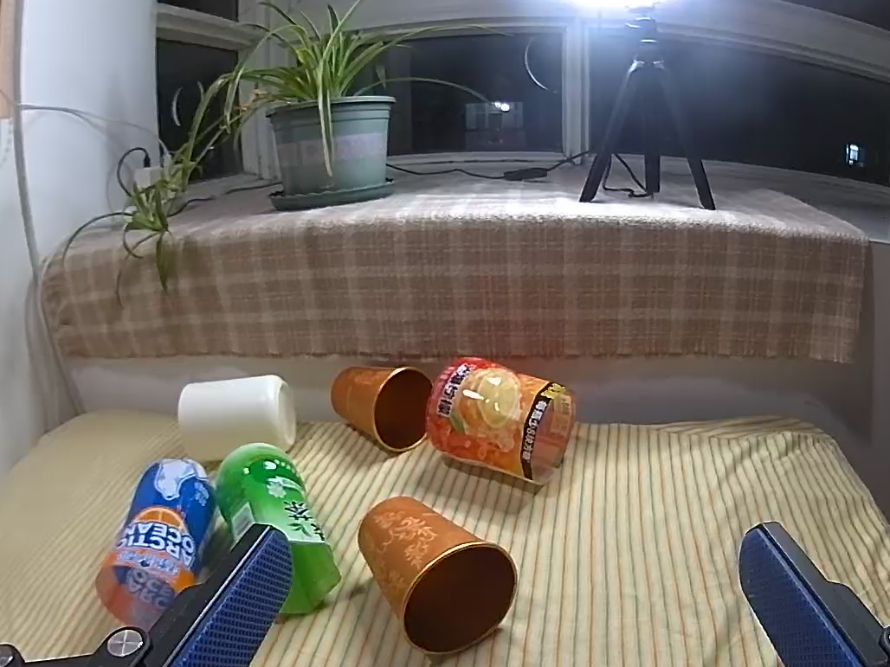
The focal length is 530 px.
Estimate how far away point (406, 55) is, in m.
1.03
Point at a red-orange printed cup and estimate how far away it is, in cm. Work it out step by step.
Pixel: (506, 420)
Endpoints: (431, 396), (568, 439)
Size in the image = √((568 - 431)² + (439 - 396)²) = 144 px
Real size ≈ 10.8 cm
Distance = focal length · real size / size in the image = 530 · 10.8 / 144 = 39.8 cm
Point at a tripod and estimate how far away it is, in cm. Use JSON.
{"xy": [649, 76], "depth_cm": 44.8}
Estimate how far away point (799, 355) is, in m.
0.46
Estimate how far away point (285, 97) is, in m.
0.47
